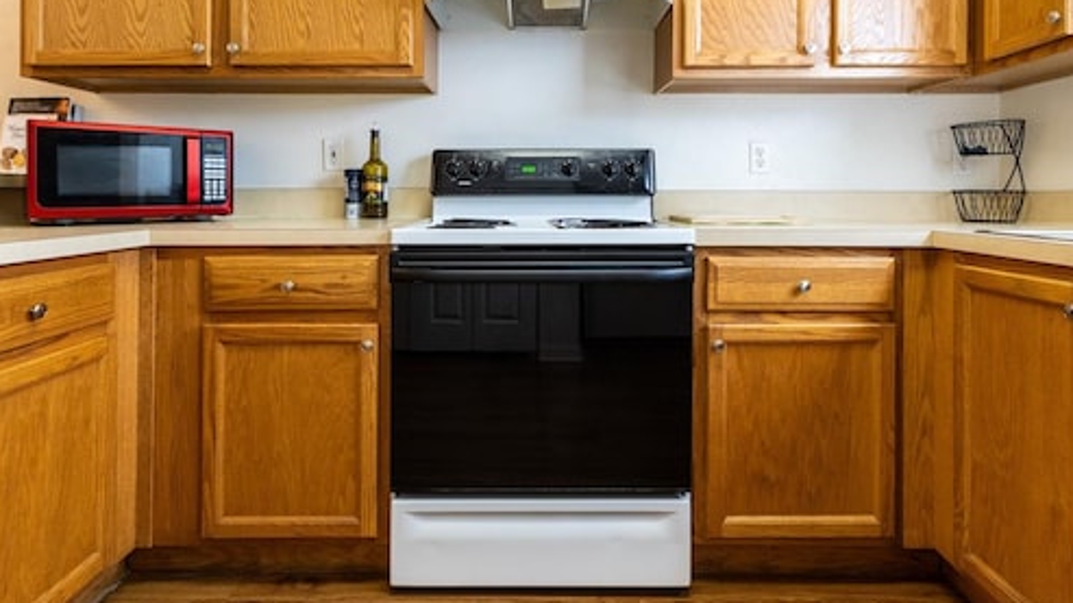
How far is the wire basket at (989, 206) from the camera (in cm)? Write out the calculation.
Opposite edges: (952, 199), (1025, 199)
Physical size ≈ 22.1 cm
Size in the image = 1025 − 952 = 73 px
Focal length ≈ 730 px
Depth = focal length × physical size ÷ size in the image = 730 × 22.1 ÷ 73 = 221.0 cm
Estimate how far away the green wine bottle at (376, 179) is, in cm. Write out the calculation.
Opposite edges: (375, 128), (375, 219)
Physical size ≈ 27.7 cm
Size in the image = 219 − 128 = 91 px
Depth = focal length × physical size ÷ size in the image = 730 × 27.7 ÷ 91 = 222.2 cm
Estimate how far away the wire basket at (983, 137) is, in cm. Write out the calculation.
Opposite edges: (952, 139), (1024, 136)
Physical size ≈ 22.2 cm
Size in the image = √((1024 − 952)² + (139 − 136)²) = 72 px
Depth = focal length × physical size ÷ size in the image = 730 × 22.2 ÷ 72 = 225.1 cm
